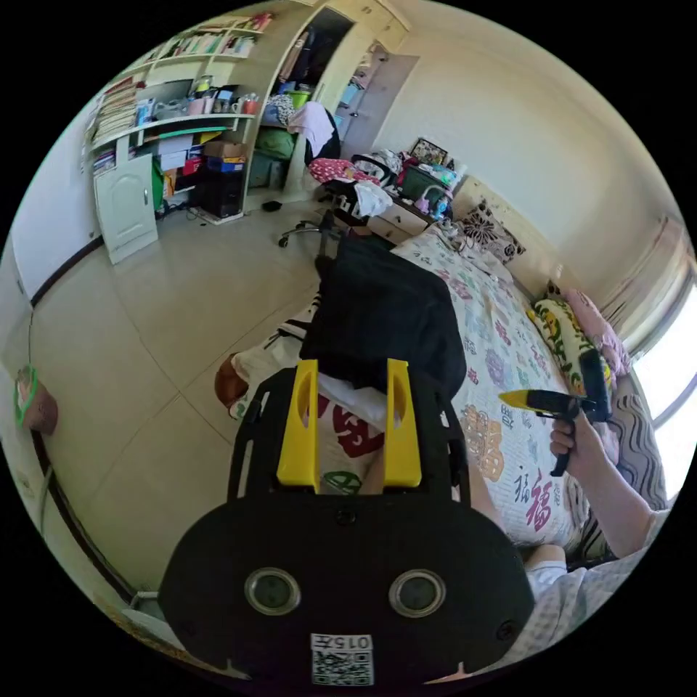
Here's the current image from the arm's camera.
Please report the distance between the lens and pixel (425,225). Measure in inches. The depth is 60.8 in.
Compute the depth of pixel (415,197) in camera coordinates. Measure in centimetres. The depth is 158.7 cm.
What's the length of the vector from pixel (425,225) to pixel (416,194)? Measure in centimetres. 40.6 cm or so.
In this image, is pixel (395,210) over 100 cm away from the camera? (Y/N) Y.
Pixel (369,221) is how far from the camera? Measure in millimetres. 1767 mm or so.
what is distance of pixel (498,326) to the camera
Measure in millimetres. Around 768 mm.
